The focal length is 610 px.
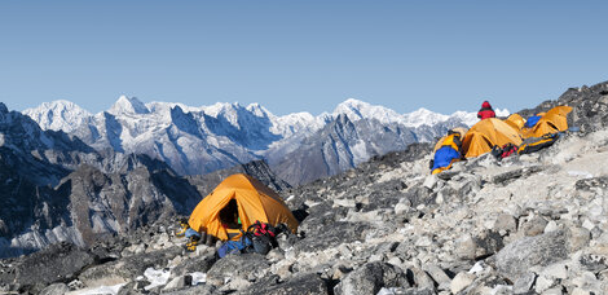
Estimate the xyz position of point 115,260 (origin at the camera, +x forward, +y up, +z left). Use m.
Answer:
(22.66, -4.27, 7.09)

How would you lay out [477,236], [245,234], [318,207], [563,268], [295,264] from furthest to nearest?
[318,207] > [245,234] > [295,264] > [477,236] > [563,268]

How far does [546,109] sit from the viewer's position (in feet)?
140

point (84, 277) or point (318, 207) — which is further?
point (318, 207)

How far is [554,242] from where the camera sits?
1221cm

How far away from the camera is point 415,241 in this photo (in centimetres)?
1558

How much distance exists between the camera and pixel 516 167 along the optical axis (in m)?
19.3

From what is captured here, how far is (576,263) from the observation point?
10.8 m

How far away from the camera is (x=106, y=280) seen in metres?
20.5

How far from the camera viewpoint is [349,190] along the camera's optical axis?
29.8 metres

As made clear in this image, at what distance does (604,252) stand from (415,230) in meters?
6.36

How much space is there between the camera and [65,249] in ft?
76.1

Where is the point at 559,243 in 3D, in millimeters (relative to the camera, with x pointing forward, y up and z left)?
(12125, -1843, -4872)

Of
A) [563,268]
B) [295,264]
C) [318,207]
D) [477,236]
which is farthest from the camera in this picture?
[318,207]

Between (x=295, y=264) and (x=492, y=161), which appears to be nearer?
(x=295, y=264)

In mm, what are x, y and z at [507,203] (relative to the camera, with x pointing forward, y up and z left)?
(16299, -1456, -5256)

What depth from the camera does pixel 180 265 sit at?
20.1 meters

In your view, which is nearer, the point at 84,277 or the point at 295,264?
the point at 295,264

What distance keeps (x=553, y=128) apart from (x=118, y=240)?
21579mm

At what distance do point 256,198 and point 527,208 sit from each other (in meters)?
12.0

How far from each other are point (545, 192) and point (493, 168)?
18.1ft

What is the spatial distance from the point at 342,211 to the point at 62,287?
9933 millimetres

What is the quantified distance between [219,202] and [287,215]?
9.25 feet
